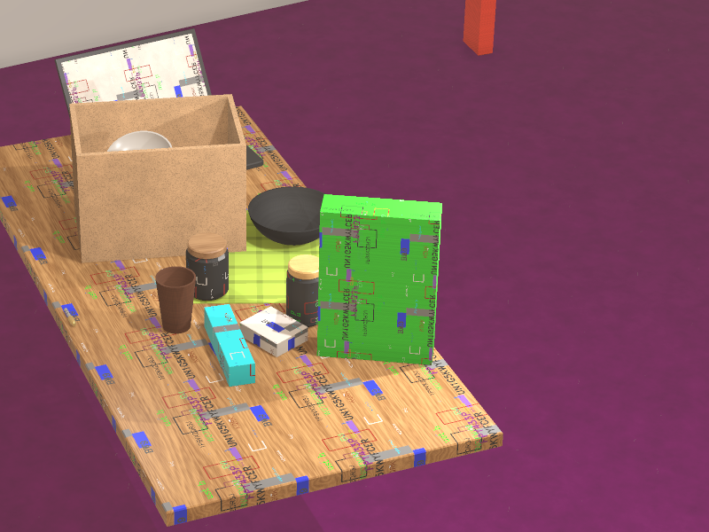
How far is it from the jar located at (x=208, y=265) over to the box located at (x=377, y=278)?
0.35 m
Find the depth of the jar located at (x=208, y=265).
3.64 m
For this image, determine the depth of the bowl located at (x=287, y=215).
3.93 m
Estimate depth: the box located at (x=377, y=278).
3.46 m
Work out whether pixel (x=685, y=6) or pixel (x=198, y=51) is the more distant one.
Pixel (x=685, y=6)
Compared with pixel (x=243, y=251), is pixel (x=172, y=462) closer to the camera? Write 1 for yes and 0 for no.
1
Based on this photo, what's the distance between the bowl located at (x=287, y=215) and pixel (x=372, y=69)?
2.33 m
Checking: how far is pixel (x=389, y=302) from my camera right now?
3.48 m
